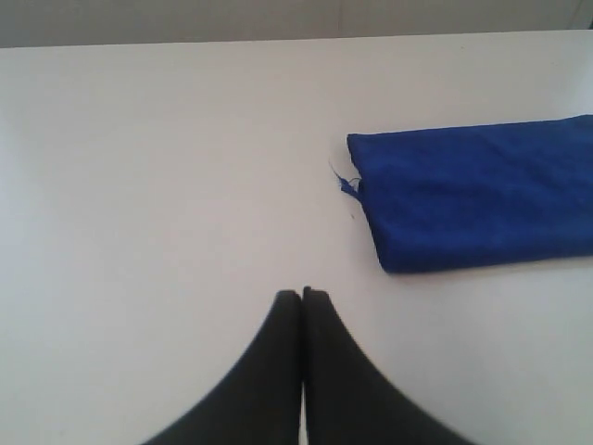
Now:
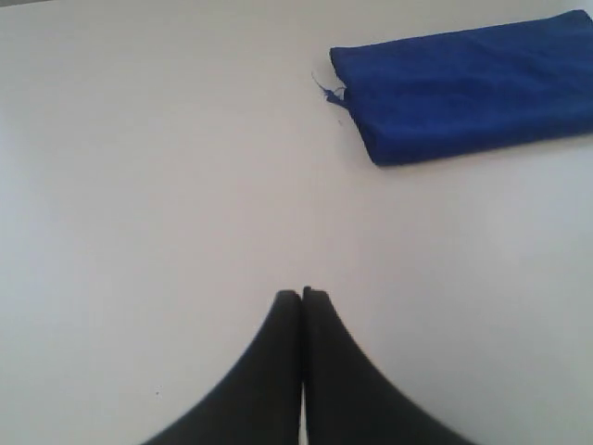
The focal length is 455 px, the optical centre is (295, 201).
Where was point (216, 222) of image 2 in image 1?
[225, 320]
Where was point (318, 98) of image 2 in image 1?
[332, 186]
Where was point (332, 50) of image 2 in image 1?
[349, 136]
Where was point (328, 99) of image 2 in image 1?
[342, 189]
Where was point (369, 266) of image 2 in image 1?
hidden
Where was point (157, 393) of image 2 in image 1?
out of view
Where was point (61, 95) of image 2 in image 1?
[82, 159]
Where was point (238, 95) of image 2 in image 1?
[255, 175]
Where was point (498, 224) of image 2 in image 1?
[500, 351]
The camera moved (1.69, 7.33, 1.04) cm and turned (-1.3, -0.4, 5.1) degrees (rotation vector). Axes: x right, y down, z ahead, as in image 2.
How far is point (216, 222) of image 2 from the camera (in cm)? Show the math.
In image 1: (225, 320)
Lens distortion: small
Without the rotation = (225, 320) rotated by (1.3, 0.4, -5.1) degrees = (239, 314)
Disparity in y = 314 - 222 = 92 px
Pixels from centre = 314 - 201 = 113 px
Depth = (focal length · move down - pixels from centre · move ahead) / disparity = (455 · 7.33 - 113 · 1.04) / 92 = (3335.15 - 117.52) / 92 = 3217.63 / 92 = 35.0 cm
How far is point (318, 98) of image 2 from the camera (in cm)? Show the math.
In image 1: (332, 186)
Lens distortion: small
Without the rotation = (332, 186) rotated by (1.3, 0.4, -5.1) degrees = (333, 172)
Disparity in y = 172 - 98 = 74 px
Pixels from centre = 172 - 201 = -29 px
Depth = (focal length · move down - pixels from centre · move ahead) / disparity = (455 · 7.33 - (-29) · 1.04) / 74 = (3335.15 - (-30.16)) / 74 = 3365.31 / 74 = 45.5 cm
